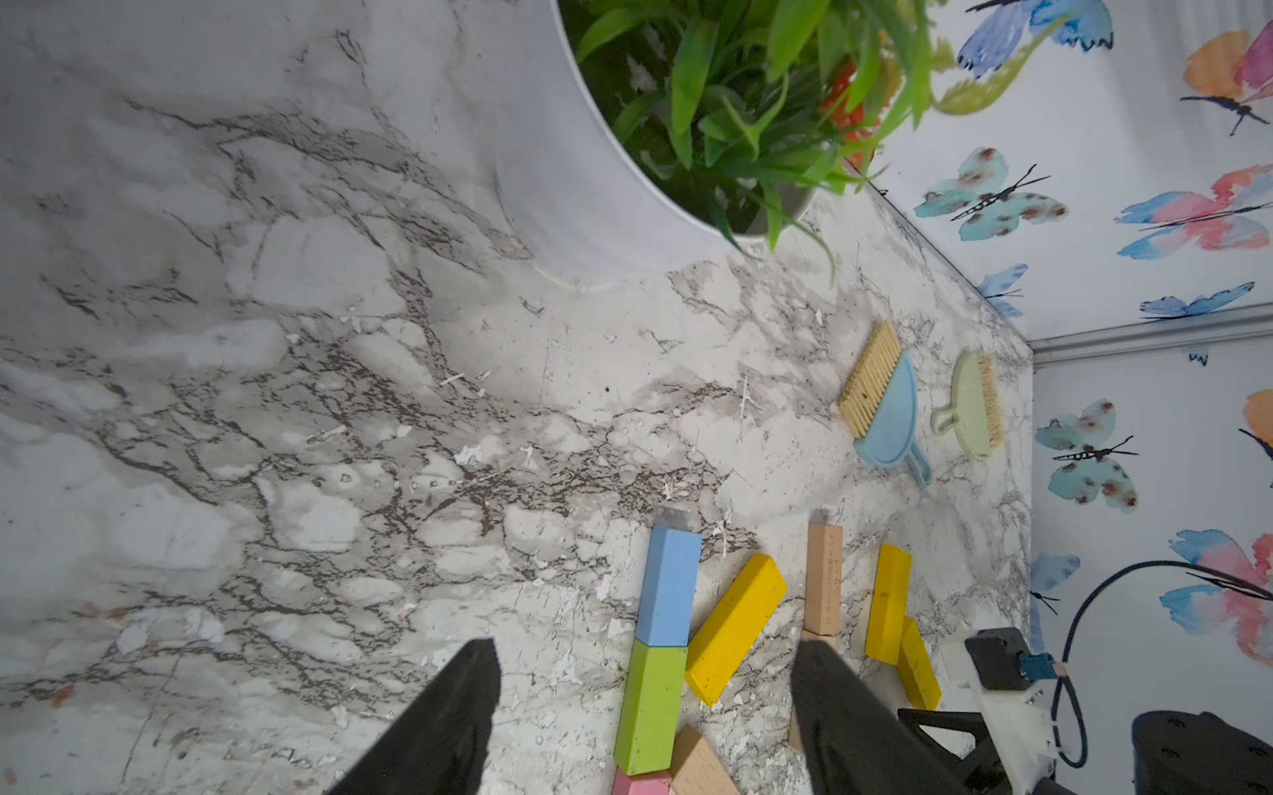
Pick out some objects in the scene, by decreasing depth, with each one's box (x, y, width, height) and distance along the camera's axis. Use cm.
light green toy brush: [931, 352, 72, 108]; 52.6 cm
blue toy brush: [839, 322, 93, 166]; 40.9 cm
yellow block: [865, 544, 47, 121]; 38.8 cm
wooden block: [804, 523, 39, 113]; 33.6 cm
yellow block: [686, 554, 101, 152]; 27.6 cm
blue block: [635, 525, 67, 122]; 25.8 cm
green block: [615, 641, 72, 135]; 24.5 cm
white plant pot: [496, 0, 237, 283]; 16.0 cm
green artificial plant: [560, 0, 393, 278]; 9.9 cm

